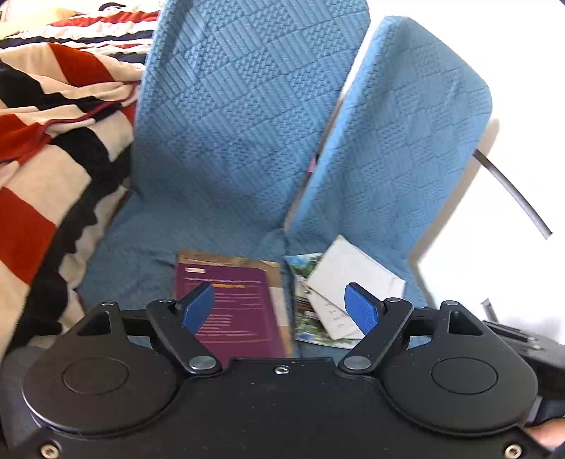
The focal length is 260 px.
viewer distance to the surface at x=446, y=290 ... 62.0cm
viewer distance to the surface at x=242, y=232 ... 55.0cm
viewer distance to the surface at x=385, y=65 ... 37.2cm
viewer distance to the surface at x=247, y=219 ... 56.4cm
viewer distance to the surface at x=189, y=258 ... 44.1cm
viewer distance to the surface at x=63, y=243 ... 27.7cm
